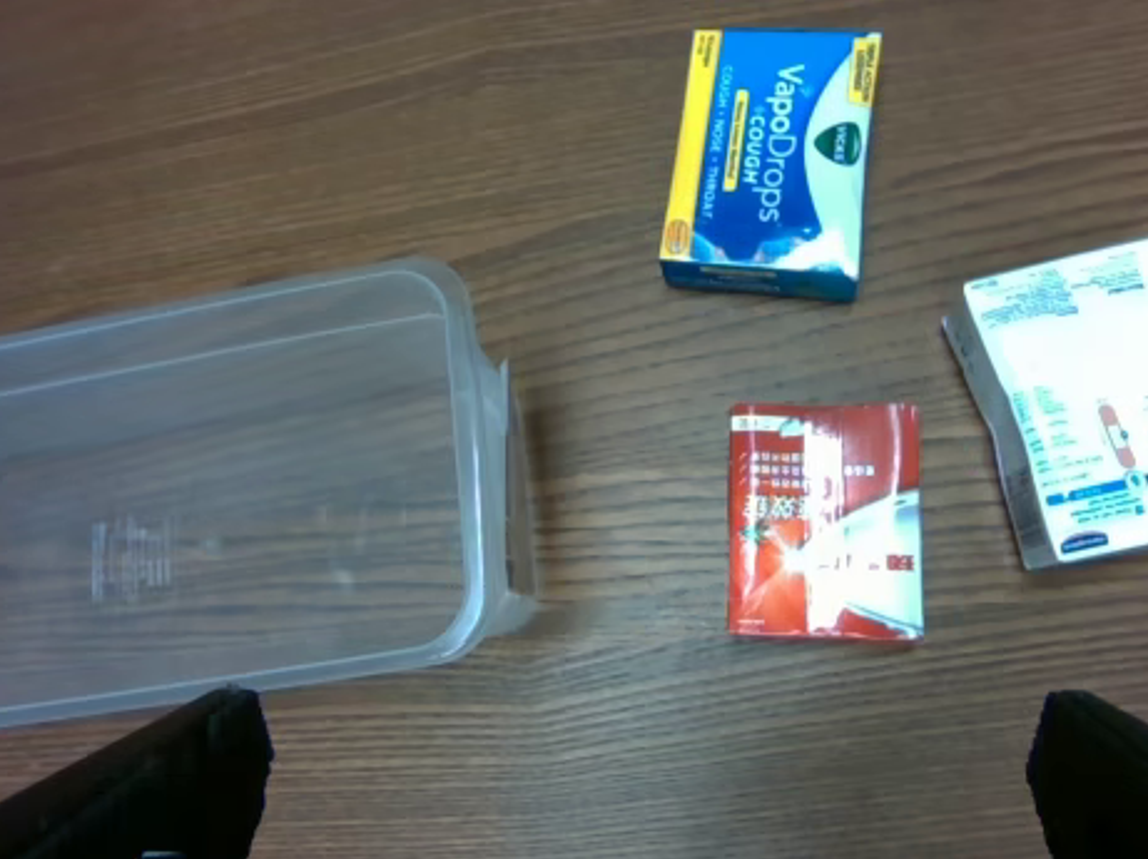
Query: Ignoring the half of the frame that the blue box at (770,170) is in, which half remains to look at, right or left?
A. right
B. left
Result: B
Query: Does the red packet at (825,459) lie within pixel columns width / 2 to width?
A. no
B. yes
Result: B
